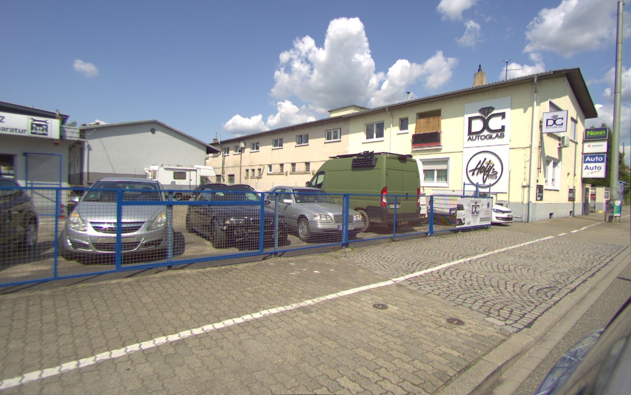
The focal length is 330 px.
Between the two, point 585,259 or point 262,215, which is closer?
point 262,215

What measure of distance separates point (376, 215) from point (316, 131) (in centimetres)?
2052

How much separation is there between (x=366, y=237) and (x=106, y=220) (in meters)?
6.62

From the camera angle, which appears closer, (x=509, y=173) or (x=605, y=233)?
(x=605, y=233)

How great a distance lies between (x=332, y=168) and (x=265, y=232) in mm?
5217

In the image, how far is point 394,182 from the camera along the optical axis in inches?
408

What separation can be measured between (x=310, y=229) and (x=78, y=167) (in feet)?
109

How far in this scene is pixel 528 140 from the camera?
1698cm

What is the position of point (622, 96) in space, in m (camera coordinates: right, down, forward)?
(17.62, -5.30, 18.48)

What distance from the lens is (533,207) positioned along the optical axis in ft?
54.8

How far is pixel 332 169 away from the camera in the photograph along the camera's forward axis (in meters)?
12.0

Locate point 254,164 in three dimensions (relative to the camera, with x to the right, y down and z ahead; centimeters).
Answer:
(-660, -330, 3799)

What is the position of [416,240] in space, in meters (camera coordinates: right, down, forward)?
(2.99, 1.27, 9.30)

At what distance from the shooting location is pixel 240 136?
39426 millimetres

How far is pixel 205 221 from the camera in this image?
539 cm

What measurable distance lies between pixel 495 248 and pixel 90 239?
29.1 feet

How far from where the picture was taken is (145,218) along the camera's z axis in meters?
5.66

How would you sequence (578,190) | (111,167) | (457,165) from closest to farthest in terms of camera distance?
(457,165) → (578,190) → (111,167)

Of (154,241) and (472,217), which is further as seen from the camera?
(472,217)

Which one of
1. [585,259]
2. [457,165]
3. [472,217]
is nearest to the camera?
[585,259]

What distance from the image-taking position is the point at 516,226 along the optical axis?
46.5 ft

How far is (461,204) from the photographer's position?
11.3 m

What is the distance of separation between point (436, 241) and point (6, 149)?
13854 mm
